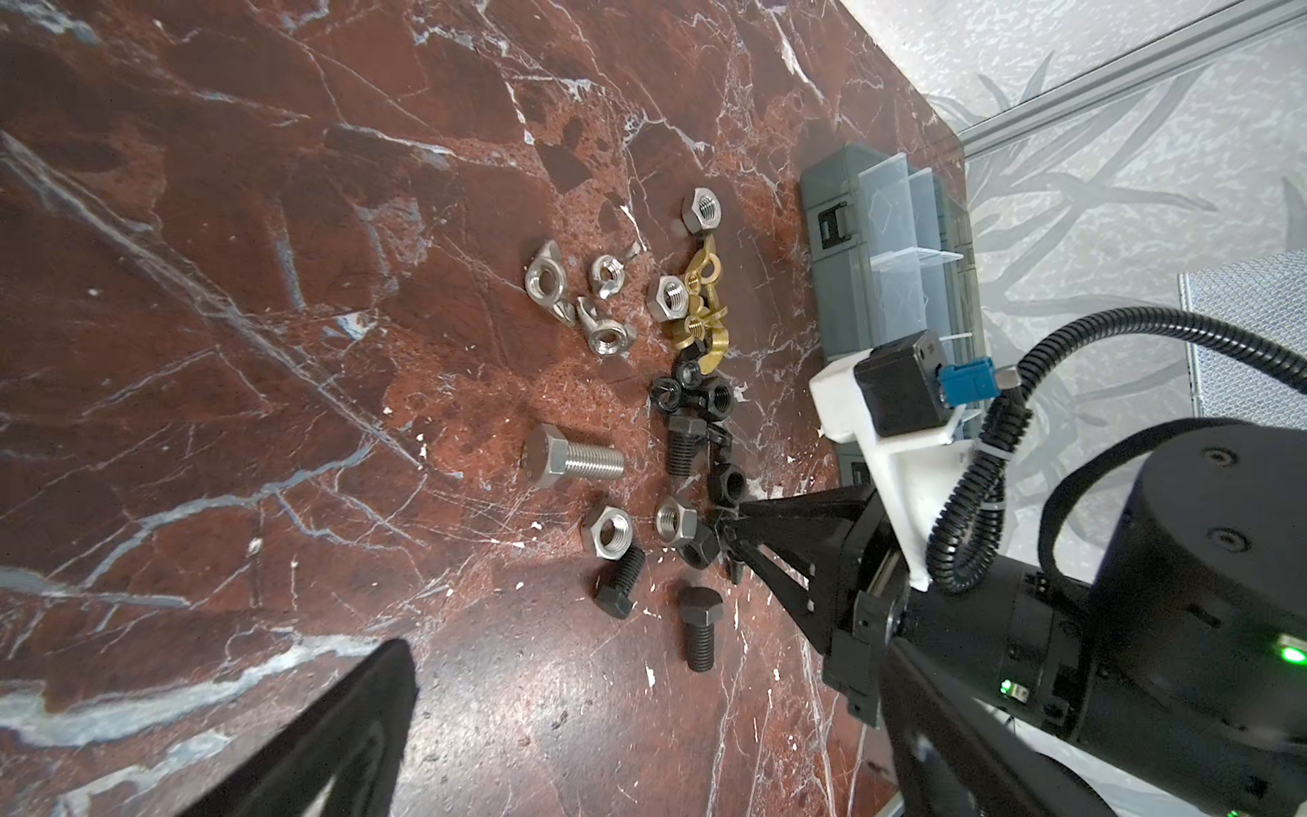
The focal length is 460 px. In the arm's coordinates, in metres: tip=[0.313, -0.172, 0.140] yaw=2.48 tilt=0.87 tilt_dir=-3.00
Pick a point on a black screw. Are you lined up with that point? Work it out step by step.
Black screw: at (701, 600)
Where the gripper would land, going straight down: (448, 568)
Gap right in the picture ≈ 0.135 m
Gap up in the picture ≈ -0.032 m
Picture right, in the arm's axes = (cos(yaw), sin(yaw)) = (cos(2.48), sin(2.48)) = (-0.789, 0.614)
Picture up, in the arm's axes = (-sin(yaw), cos(yaw)) = (-0.614, -0.789)
Move = gap right * picture right + gap up * picture up = 0.135 * (-0.789, 0.614) + (-0.032) * (-0.614, -0.789) = (-0.087, 0.108) m
Target = tip + move = (0.313, -0.172) + (-0.087, 0.108) = (0.226, -0.064) m
Length of the move = sqrt((-0.087)^2 + 0.108^2) = 0.139 m
Lined up (within 0.02 m)? 0.139 >= 0.02, so no
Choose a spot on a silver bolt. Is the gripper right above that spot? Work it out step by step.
Silver bolt: at (555, 457)
Where the gripper would land, going straight down: (448, 568)
Gap right in the picture ≈ 0.036 m
Gap up in the picture ≈ 0.043 m
Picture right, in the arm's axes = (cos(yaw), sin(yaw)) = (cos(2.48), sin(2.48)) = (-0.789, 0.614)
Picture up, in the arm's axes = (-sin(yaw), cos(yaw)) = (-0.614, -0.789)
Move = gap right * picture right + gap up * picture up = 0.036 * (-0.789, 0.614) + 0.043 * (-0.614, -0.789) = (-0.055, -0.012) m
Target = tip + move = (0.313, -0.172) + (-0.055, -0.012) = (0.258, -0.184) m
Length of the move = sqrt((-0.055)^2 + (-0.012)^2) = 0.056 m
Lined up (within 0.02 m)? 0.056 >= 0.02, so no
